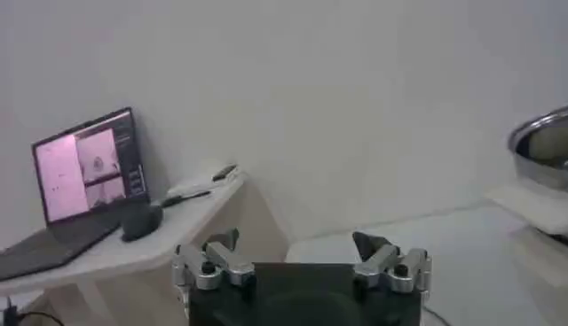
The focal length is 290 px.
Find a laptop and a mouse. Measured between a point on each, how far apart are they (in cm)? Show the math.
Laptop: pixel (90, 172), depth ≈ 78.6 cm
Mouse: pixel (140, 223), depth ≈ 52.1 cm
Gap across the image ≈ 27.9 cm
Depth gap = 78.6 - 52.1 = 26.5 cm
Straight-line distance = √(gap across the image² + depth gap²) = √(27.9² + 26.5²) = 38.5 cm
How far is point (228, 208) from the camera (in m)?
0.77
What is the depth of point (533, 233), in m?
0.30
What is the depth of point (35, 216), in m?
0.95
